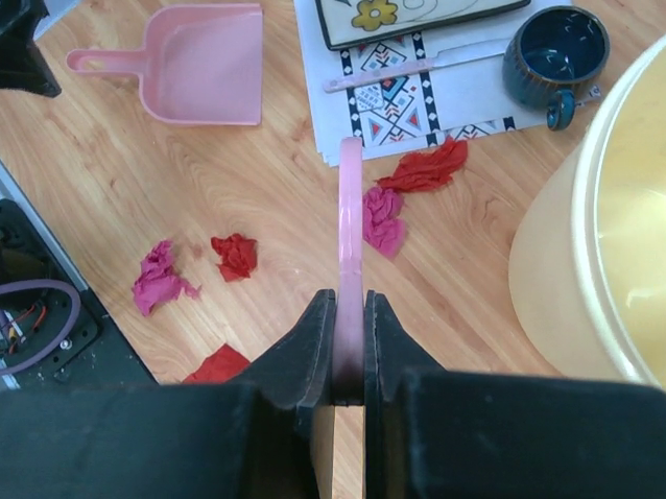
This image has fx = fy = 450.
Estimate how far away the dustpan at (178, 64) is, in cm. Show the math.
Actual size ~ 20.4 cm
Endpoints: (68, 64), (261, 64)
Size in the image = 261 - 68 = 193 px
Distance = focal length * actual size / size in the image = 450 * 20.4 / 193 = 47.6 cm
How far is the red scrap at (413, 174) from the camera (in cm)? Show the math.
Actual size ~ 9.2 cm
Endpoints: (382, 187), (467, 152)
Size in the image = sqrt((467 - 382)**2 + (187 - 152)**2) = 92 px
Distance = focal length * actual size / size in the image = 450 * 9.2 / 92 = 45.0 cm
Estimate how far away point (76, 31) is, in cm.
53.0
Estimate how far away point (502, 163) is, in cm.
43.9
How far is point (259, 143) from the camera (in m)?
0.48
